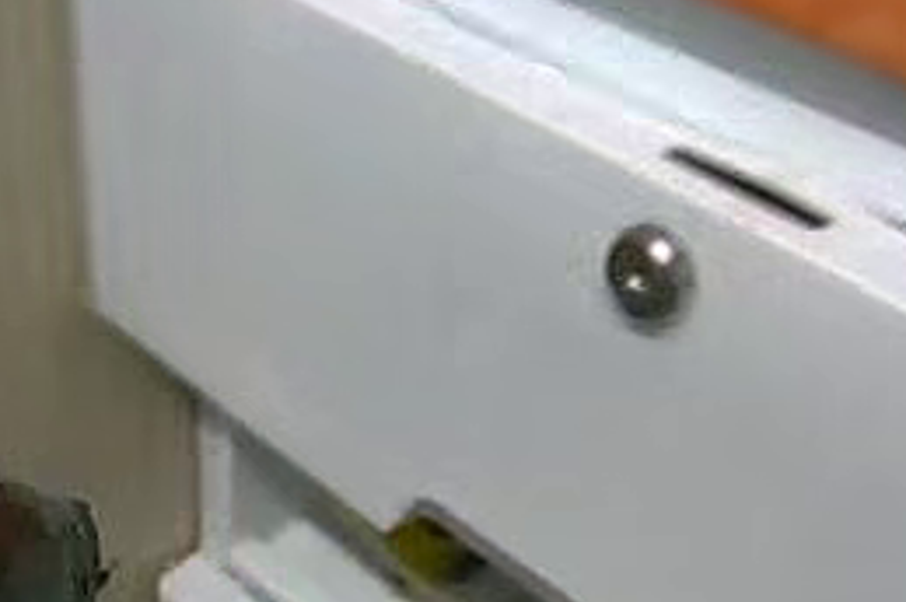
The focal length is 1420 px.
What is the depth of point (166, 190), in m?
0.382
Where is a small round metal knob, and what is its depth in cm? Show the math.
Pixel: (648, 274)
Edge pixels: (613, 240), (682, 309)
Span in the image = √((682 − 613)² + (309 − 240)²) = 98 px
Actual span ≈ 1.9 cm
Depth = focal length × actual span ÷ span in the image = 1420 × 1.9 ÷ 98 = 27.5 cm
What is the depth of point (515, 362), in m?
0.316
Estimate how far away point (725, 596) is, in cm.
30.2
